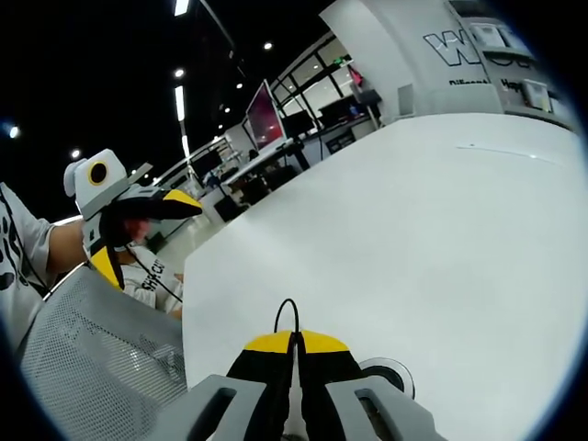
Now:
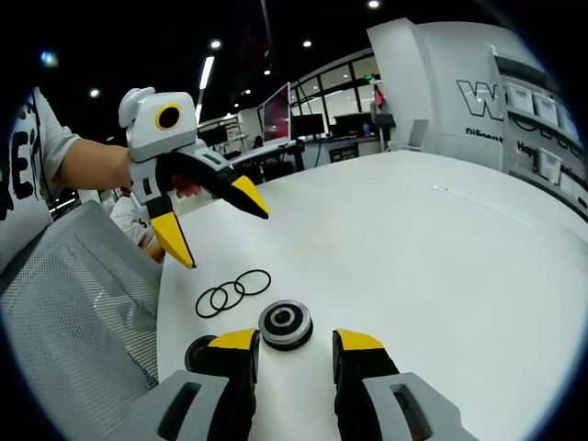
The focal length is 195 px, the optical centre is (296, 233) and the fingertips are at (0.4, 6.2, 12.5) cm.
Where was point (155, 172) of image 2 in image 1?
[99, 223]
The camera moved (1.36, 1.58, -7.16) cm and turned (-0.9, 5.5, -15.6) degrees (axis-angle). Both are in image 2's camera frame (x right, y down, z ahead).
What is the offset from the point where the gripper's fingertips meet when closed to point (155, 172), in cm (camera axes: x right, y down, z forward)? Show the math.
In image 1: (99, 223)
Lens distortion: too large to triangulate
Depth by eye ≈ 14.6 cm
Right of the camera ≈ -13.6 cm
Down from the camera ≈ -6.0 cm
Offset = (right, down, depth) − fingertips = (-13.6, -6.0, 14.6) − (0.4, 6.2, 12.5) = (-14.0, -12.2, 2.1) cm
Between the fingers? no
